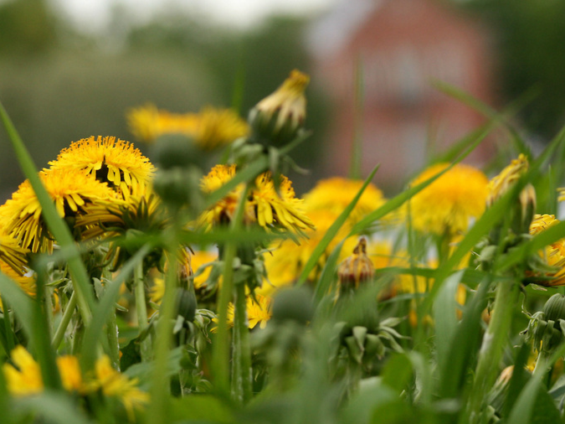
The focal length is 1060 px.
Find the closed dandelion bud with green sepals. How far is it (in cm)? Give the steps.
Pixel: (523, 198)
Endpoints: (510, 163), (522, 233)
Span in the image = sqrt((522 - 510)^2 + (233 - 163)^2) = 71 px
Actual span ≈ 2.3 cm
Distance from the camera = focal length * actual span / span in the image = 1060 * 2.3 / 71 = 34.3 cm
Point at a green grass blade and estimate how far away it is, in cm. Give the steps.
Pixel: (407, 194)
Endpoints: (350, 235), (484, 137)
Span in the image = sqrt((484 - 350)^2 + (235 - 137)^2) = 166 px
Actual span ≈ 6.1 cm
Distance from the camera = focal length * actual span / span in the image = 1060 * 6.1 / 166 = 39.0 cm
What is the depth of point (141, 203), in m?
0.357
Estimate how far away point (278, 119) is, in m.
0.326
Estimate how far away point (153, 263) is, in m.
0.367
